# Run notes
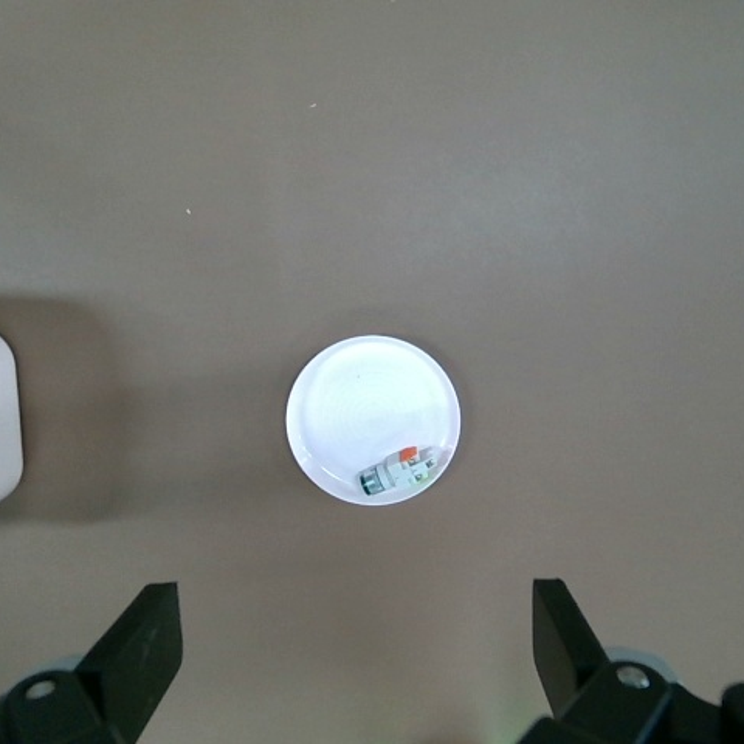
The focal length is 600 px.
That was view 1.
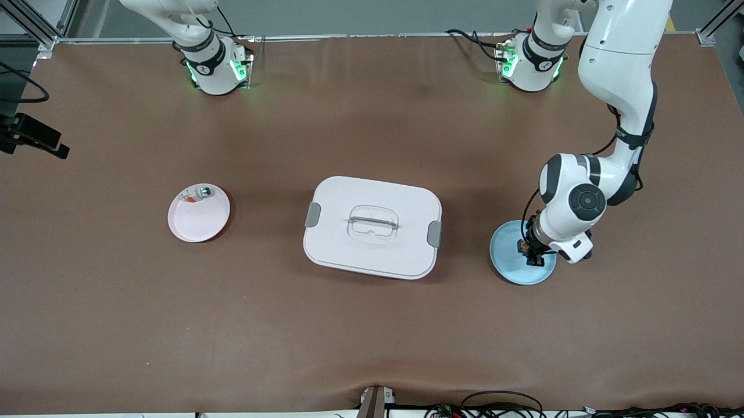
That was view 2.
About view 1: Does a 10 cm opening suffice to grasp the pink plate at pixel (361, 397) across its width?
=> no
